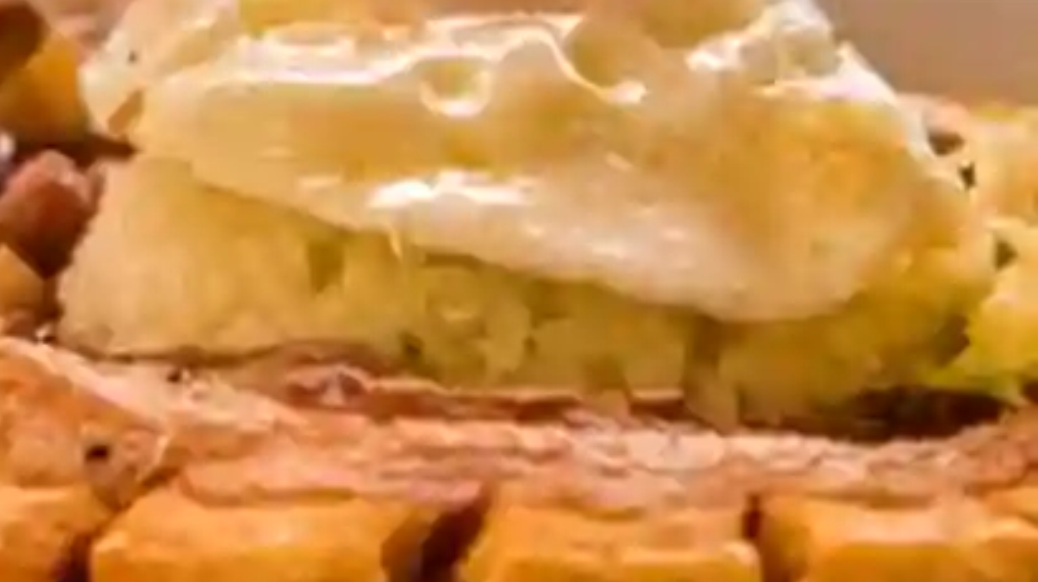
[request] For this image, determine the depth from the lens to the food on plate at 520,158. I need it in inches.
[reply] Estimated at 18.6 inches.
